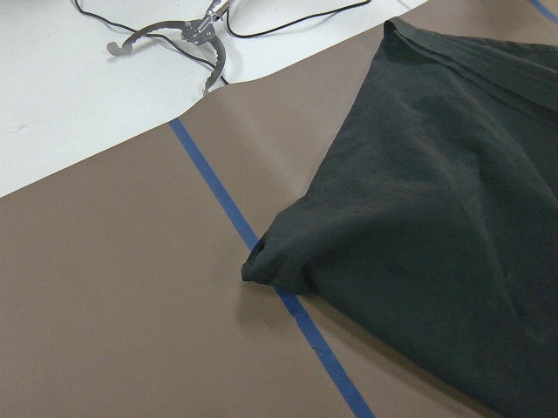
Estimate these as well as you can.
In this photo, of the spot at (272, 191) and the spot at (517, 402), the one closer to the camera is the spot at (517, 402).
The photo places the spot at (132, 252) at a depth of 0.305 meters.
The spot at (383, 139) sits 0.344 meters from the camera.
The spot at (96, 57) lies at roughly 0.574 meters from the camera.
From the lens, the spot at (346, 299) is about 0.276 meters away.
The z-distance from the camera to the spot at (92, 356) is 0.269 meters.
